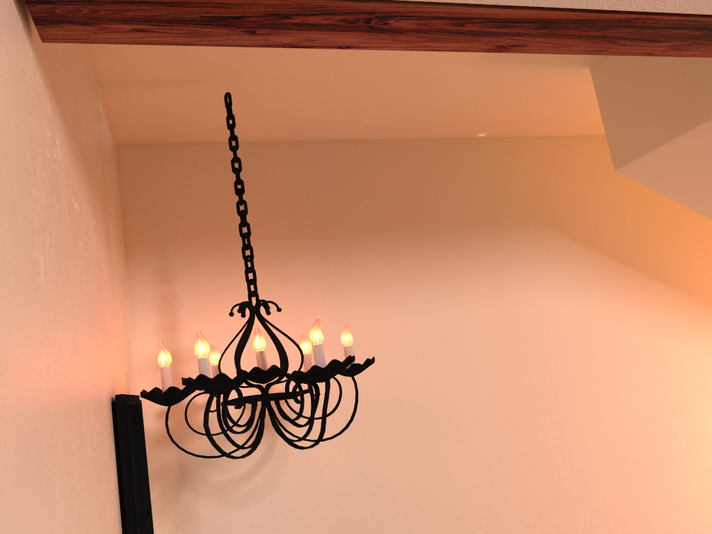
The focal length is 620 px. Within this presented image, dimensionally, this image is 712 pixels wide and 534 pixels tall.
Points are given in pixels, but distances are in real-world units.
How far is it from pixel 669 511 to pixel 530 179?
1.40 meters

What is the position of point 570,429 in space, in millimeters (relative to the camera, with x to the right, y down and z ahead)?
(809, 520, 2325)

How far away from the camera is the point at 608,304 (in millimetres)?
2470

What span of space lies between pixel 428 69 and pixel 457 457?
132 cm

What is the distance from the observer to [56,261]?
0.89 metres

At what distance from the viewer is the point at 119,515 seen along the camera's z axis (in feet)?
4.24

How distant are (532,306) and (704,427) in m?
0.87

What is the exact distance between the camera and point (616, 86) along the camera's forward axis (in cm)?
190

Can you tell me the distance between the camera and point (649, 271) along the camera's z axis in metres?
2.55

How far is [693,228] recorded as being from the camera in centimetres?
266

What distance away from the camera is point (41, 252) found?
2.62ft

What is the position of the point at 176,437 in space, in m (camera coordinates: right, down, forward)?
(-0.57, 0.47, 1.97)

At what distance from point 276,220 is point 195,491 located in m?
0.95

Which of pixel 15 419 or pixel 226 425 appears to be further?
pixel 226 425

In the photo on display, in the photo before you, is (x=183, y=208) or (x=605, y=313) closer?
(x=183, y=208)

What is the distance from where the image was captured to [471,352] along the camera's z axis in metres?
2.28

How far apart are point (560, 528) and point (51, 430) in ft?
6.55

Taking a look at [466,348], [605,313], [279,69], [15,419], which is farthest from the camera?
[605,313]

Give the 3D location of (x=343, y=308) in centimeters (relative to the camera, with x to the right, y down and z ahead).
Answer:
(-4, 6, 219)

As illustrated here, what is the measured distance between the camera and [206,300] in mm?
2075

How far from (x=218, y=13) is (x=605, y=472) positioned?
213 cm

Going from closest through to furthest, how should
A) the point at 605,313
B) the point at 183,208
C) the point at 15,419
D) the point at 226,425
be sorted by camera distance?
the point at 15,419, the point at 226,425, the point at 183,208, the point at 605,313
